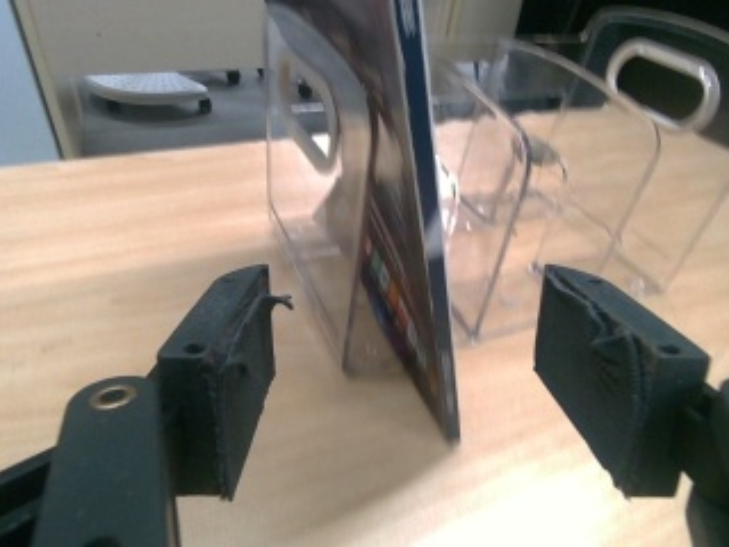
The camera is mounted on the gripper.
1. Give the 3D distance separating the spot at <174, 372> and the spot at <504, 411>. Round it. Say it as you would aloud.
twenty-one centimetres
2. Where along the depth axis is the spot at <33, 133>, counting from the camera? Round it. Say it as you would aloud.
one hundred twenty-nine centimetres
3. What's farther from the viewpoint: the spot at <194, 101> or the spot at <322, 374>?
the spot at <194, 101>
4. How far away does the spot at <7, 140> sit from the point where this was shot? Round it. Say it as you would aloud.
one hundred twenty-eight centimetres
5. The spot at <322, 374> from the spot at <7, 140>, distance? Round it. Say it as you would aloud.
one hundred forty-five centimetres
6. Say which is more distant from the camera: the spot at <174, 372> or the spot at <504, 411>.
the spot at <504, 411>
